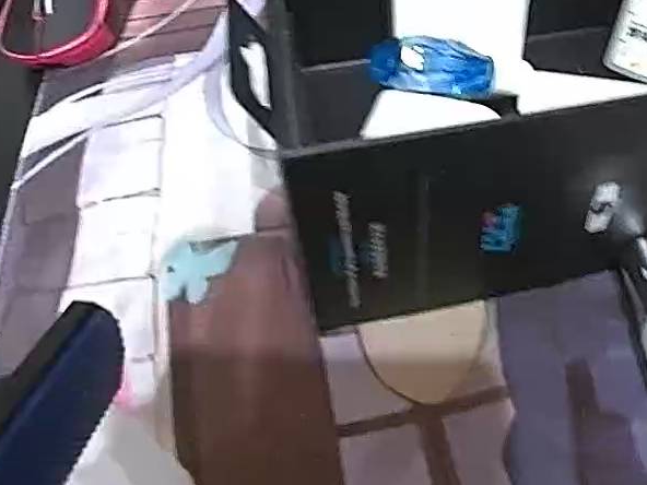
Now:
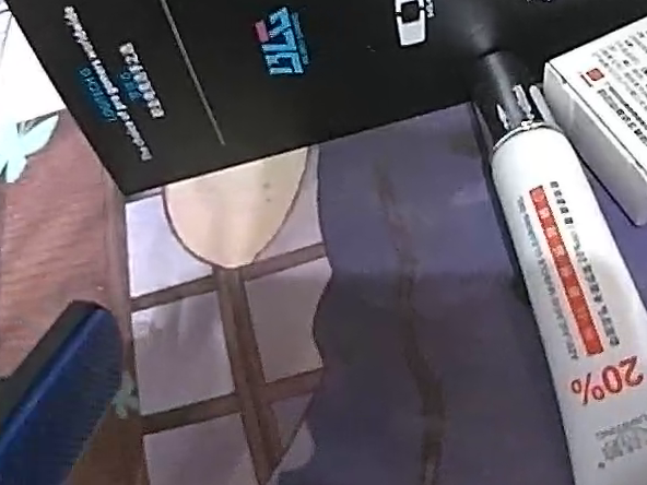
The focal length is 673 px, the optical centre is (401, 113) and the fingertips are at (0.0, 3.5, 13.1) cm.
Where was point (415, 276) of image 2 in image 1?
[582, 418]
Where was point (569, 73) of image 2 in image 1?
out of view
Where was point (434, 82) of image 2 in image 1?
[588, 252]
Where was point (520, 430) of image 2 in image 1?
out of view
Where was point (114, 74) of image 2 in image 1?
[357, 244]
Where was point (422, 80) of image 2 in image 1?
[588, 254]
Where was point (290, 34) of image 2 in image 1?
[508, 221]
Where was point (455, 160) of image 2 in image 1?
[609, 321]
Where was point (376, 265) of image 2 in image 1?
[552, 409]
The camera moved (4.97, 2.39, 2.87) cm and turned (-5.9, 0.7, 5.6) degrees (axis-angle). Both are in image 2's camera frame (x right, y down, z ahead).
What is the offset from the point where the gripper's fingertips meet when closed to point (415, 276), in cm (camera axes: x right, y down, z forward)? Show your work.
In image 1: (582, 418)
Lens distortion: too large to triangulate
Estimated depth ≈ 14.1 cm
Right of the camera = (x − centre x) × depth ÷ focal length = (415 − 401) × 14.1 ÷ 673 = 0.3 cm
Down from the camera = (y − centre y) × depth ÷ focal length = (276 − 113) × 14.1 ÷ 673 = 3.4 cm
From the fingertips = (right, down, depth) − fingertips = (0.3, 3.4, 14.1) − (0.0, 3.5, 13.1) = (0.3, -0.1, 1.0) cm
Between the fingers? maybe
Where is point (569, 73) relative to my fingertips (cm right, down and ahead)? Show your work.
In image 1: out of view, so can't triangulate
Estimated depth ≈ 15.0 cm
Right of the camera ≈ 3.9 cm
Down from the camera ≈ -0.9 cm
From the fingertips = (right, down, depth) − fingertips = (3.9, -0.9, 15.0) − (0.0, 3.5, 13.1) = (3.9, -4.4, 1.9) cm
Between the fingers? no
